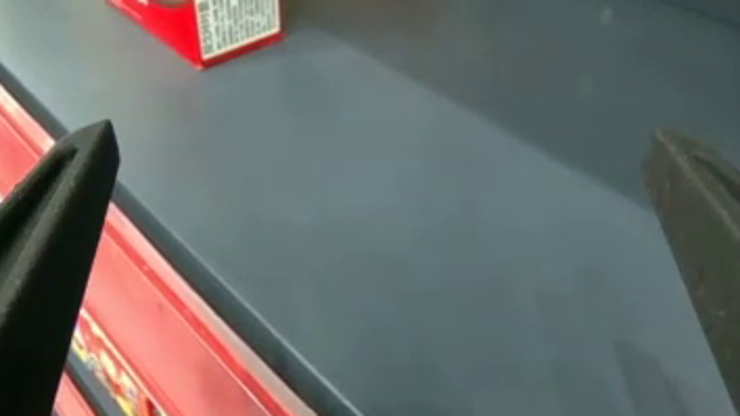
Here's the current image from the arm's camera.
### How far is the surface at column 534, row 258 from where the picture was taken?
22.9 cm

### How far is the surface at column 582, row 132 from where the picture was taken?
27.8 cm

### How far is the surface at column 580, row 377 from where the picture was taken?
19.9 cm

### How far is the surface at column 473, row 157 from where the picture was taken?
26.5 cm

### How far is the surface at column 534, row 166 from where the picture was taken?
26.2 cm

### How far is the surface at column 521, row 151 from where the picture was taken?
26.9 cm

